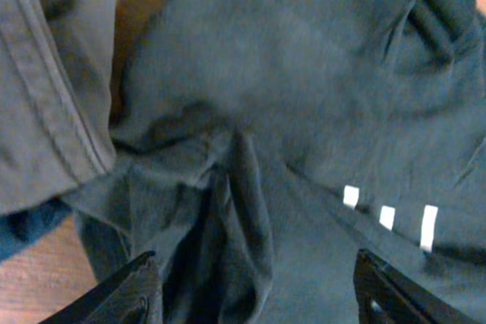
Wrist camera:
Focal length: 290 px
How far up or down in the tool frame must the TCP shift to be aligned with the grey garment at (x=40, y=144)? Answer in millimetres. 40 millimetres up.
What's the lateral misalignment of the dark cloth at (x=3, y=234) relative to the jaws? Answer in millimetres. 93 millimetres left.
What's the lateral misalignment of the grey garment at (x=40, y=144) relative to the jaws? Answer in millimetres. 62 millimetres left.
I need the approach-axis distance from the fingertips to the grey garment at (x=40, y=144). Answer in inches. 0.3 inches.
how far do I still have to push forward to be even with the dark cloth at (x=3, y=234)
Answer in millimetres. 13 millimetres.
